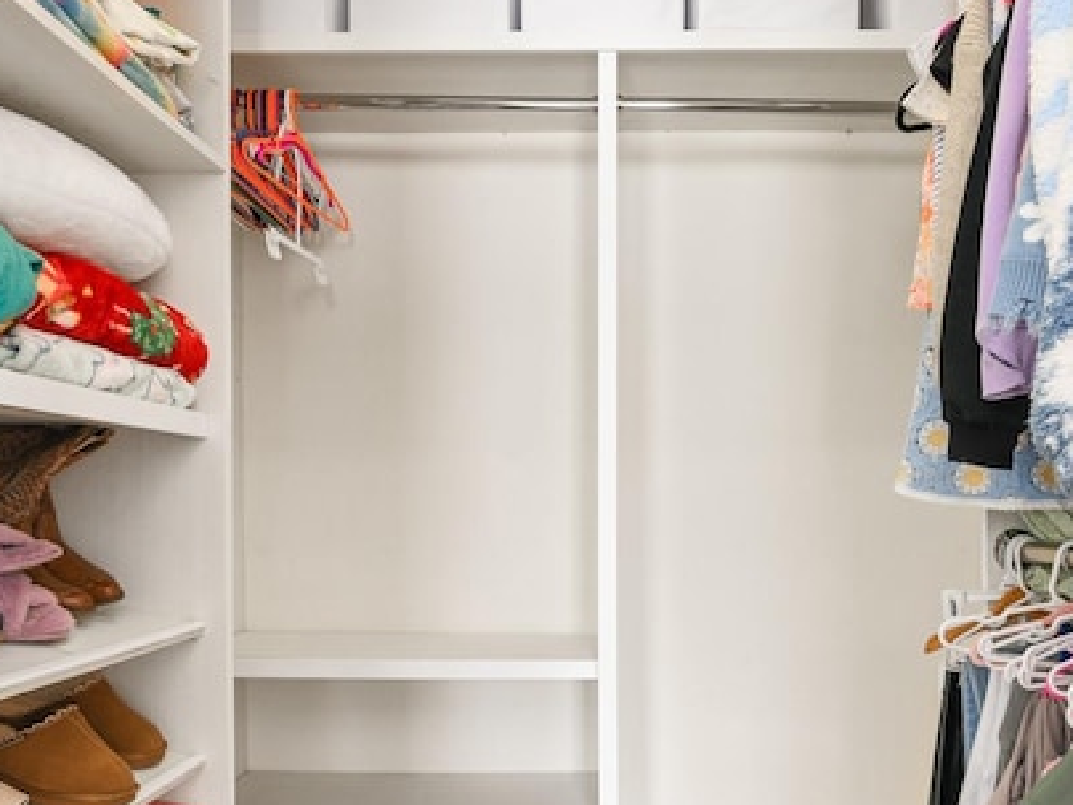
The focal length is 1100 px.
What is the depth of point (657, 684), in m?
3.002
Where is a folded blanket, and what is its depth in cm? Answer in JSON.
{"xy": [81, 365], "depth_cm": 170.7}
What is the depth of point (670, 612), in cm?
299.0
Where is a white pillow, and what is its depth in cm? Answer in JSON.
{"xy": [43, 184], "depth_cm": 166.9}
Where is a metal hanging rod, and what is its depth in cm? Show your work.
Location: (588, 104)
Edges: (301, 104), (891, 104)
Size in pixels = 891 - 301 = 590 px
Actual size ≈ 144.8 cm
Distance = focal length · actual size / size in pixels = 1100 · 144.8 / 590 = 270.0 cm
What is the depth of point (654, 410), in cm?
297.5
